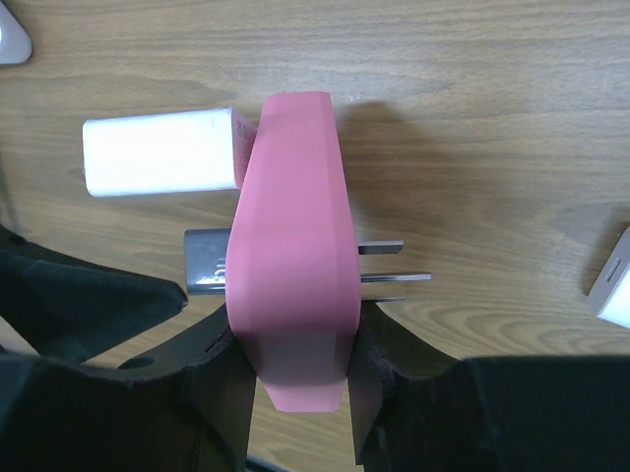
- If the glossy pink triangular socket at (293, 275) were shoved straight toward the white triangular socket at (16, 49), which way would it slide in the camera's view, left or right?
- left
- Pushing a blind up over this picture from the bottom, which disappears first: the glossy pink triangular socket at (293, 275) or the white triangular socket at (16, 49)?
- the glossy pink triangular socket
- Making a two-panel strip of the glossy pink triangular socket at (293, 275) and the white triangular socket at (16, 49) arranged as they are in the photo, which panel goes on the right, the white triangular socket at (16, 49) or the glossy pink triangular socket at (293, 275)?
- the glossy pink triangular socket
- Suppose the gripper picks items starting from the bottom of the frame and working up. Which of the glossy pink triangular socket at (293, 275) or the white triangular socket at (16, 49) does it pick second?
- the white triangular socket
